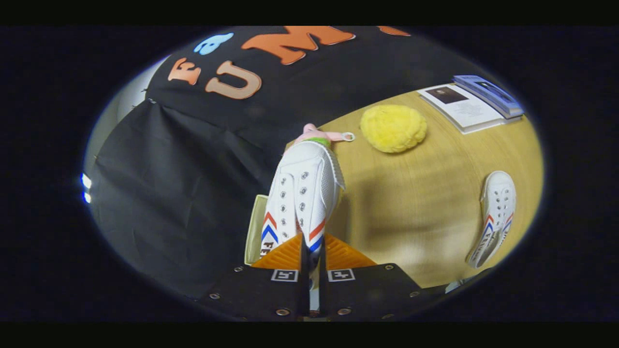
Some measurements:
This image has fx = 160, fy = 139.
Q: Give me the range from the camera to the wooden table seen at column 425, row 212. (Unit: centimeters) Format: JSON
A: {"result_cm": 27.7}
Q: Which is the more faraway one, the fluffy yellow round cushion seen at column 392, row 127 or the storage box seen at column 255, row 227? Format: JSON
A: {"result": "storage box"}
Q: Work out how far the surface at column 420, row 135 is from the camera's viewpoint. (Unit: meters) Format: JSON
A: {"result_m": 0.300}
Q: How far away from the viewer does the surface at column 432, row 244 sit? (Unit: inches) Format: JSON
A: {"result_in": 9.4}
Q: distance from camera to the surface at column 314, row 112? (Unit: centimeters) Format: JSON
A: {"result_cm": 79.9}
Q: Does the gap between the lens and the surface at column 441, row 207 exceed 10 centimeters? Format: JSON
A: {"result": true}
